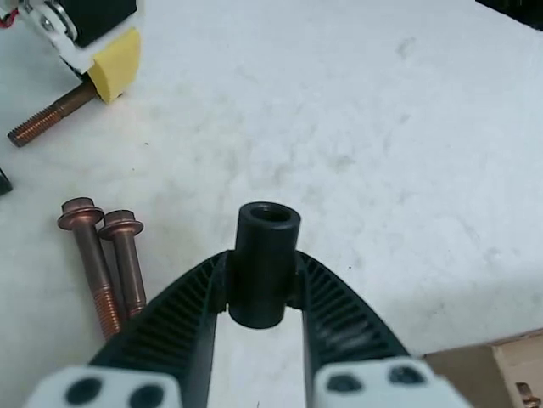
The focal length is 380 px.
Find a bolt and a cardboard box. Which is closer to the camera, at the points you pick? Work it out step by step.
Bolt: pixel (121, 227), depth ≈ 18.0 cm
Cardboard box: pixel (489, 373), depth ≈ 15.4 cm
Depths: 15.4 < 18.0
Closer: cardboard box
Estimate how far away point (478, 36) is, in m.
0.340
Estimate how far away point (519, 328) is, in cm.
21.6
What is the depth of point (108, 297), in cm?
17.1
